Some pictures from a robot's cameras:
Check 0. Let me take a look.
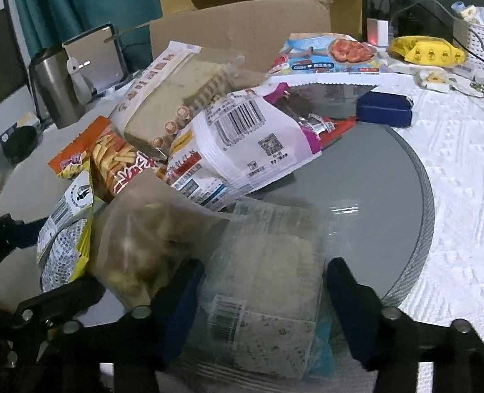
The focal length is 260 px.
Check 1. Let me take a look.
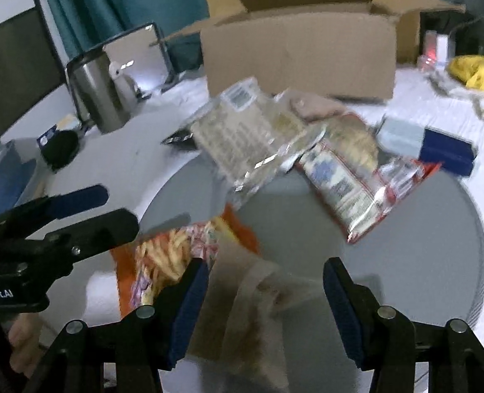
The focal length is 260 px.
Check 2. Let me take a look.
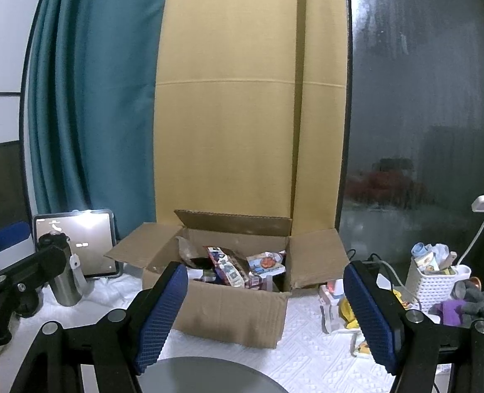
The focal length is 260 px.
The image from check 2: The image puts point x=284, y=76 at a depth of 48.5 cm.
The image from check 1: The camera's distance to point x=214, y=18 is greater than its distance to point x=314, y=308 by 26.8 cm.
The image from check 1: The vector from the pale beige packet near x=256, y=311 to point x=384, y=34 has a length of 31.5 cm.
